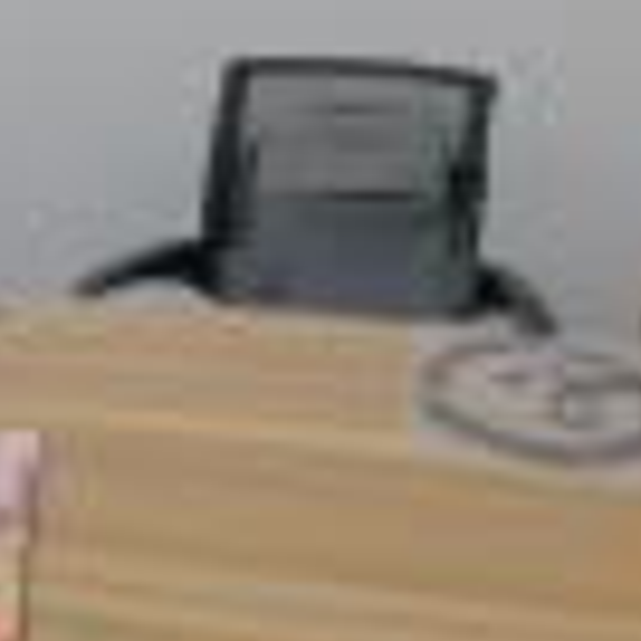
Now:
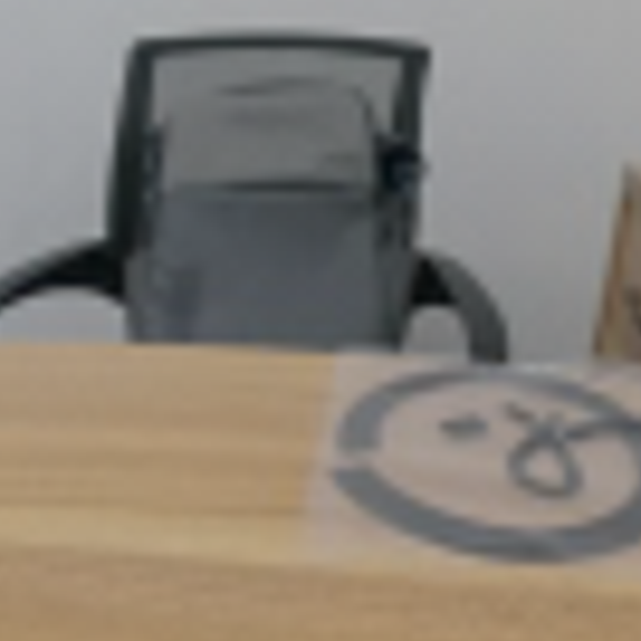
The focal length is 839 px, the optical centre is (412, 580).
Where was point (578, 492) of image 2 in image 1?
[599, 424]
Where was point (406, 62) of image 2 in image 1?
[475, 90]
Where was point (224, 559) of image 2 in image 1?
[336, 449]
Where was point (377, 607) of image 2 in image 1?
[447, 483]
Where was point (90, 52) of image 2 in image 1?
[181, 66]
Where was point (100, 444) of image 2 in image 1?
[235, 375]
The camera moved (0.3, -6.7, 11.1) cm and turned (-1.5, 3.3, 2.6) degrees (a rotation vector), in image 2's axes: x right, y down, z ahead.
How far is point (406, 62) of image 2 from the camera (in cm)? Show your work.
Match in image 1: (475, 90)
Lens distortion: too large to triangulate
Depth by eye ≈ 96.6 cm
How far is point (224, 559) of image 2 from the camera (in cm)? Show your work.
Match in image 1: (336, 449)
Lens distortion: small
With the camera's turn undone = (336, 449) rotated by (1.5, -3.3, -2.6) degrees = (280, 430)
Parallax in y = 430 - 559 = -129 px
Pixels from centre = 430 - 580 = -150 px
Depth = (focal length * move down - pixels from centre * move ahead) / parallax = (839 * (-6.7) - (-150) * 11.1) / (-129) = (-5621.3 - (-1665)) / (-129) = -3956.3 / (-129) = 30.7 cm
